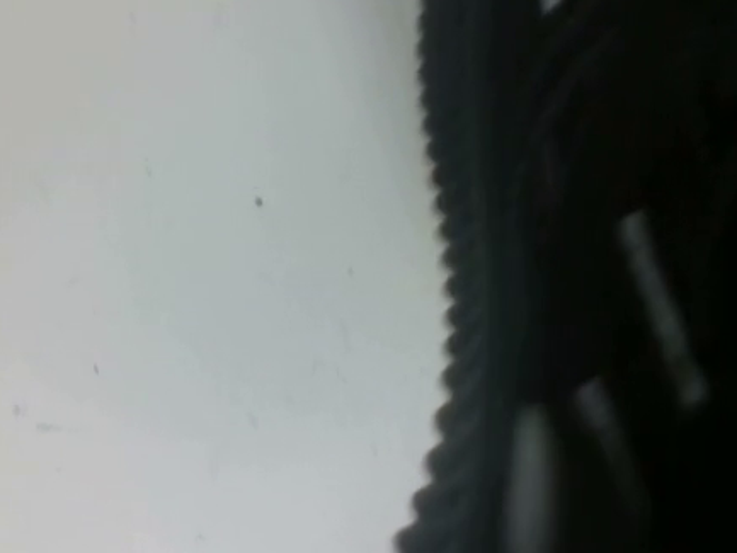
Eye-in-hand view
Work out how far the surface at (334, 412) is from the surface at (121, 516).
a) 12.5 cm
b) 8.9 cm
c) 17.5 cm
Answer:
b
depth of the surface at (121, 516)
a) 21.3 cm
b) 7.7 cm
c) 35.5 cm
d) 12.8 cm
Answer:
c
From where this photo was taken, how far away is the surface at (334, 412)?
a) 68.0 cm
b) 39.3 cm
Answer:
b
